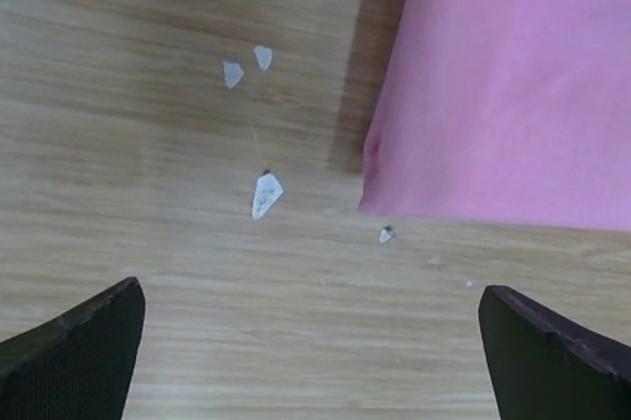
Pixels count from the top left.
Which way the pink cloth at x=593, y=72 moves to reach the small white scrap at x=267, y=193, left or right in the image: left.
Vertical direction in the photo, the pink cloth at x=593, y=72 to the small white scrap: down.
